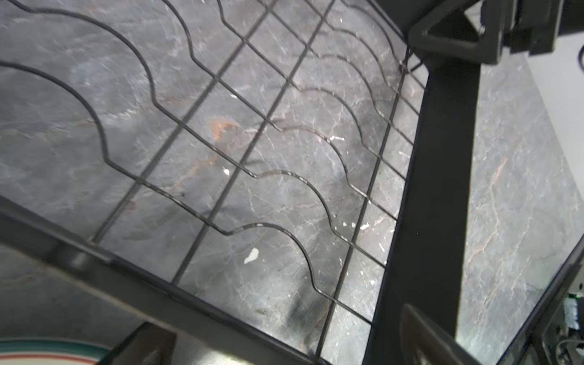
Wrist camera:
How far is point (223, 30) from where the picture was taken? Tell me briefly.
About 0.167m.

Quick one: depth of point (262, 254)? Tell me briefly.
Looks like 0.157m.

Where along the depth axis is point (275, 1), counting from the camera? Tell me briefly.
0.192m from the camera.

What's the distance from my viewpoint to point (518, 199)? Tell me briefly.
Estimated at 0.347m.

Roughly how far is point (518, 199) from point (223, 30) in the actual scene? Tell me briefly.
Around 0.427m, point to point.

